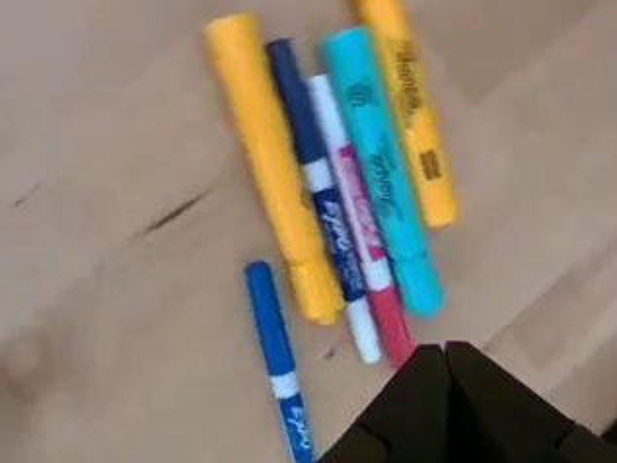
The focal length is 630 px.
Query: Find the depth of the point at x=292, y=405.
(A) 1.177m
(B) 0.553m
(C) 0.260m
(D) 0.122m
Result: (C) 0.260m
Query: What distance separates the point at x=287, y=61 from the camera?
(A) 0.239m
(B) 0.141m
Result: (A) 0.239m
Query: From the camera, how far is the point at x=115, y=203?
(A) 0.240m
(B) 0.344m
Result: (A) 0.240m
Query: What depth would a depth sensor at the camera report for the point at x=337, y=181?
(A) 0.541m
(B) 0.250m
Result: (B) 0.250m
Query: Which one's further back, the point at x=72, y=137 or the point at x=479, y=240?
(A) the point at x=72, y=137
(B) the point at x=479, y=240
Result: (B) the point at x=479, y=240
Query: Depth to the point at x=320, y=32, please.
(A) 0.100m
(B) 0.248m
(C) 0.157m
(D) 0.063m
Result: (B) 0.248m
